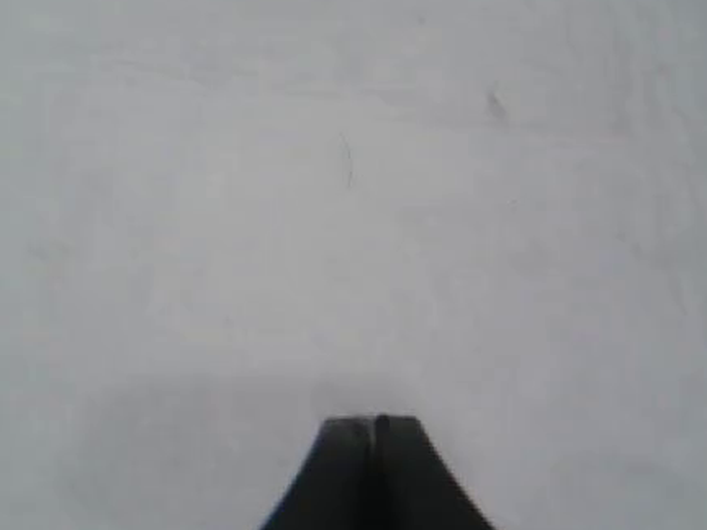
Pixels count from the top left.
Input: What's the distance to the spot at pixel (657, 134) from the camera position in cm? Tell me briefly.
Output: The camera is 27.3 centimeters from the spot at pixel (657, 134).
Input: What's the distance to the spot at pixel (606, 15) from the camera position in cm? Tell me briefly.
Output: The camera is 30.5 centimeters from the spot at pixel (606, 15).
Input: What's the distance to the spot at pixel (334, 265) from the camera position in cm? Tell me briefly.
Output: The camera is 21.6 centimeters from the spot at pixel (334, 265).
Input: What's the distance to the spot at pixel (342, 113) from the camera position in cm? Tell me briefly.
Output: The camera is 25.0 centimeters from the spot at pixel (342, 113).
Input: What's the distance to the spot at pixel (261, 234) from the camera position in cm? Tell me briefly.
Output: The camera is 21.8 centimeters from the spot at pixel (261, 234).
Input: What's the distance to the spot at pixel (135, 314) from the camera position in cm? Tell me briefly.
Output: The camera is 19.7 centimeters from the spot at pixel (135, 314).
